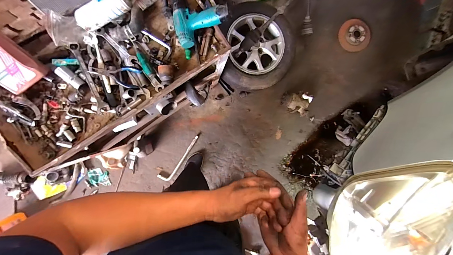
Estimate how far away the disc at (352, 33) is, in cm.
143.0
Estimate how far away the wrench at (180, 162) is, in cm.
138.7
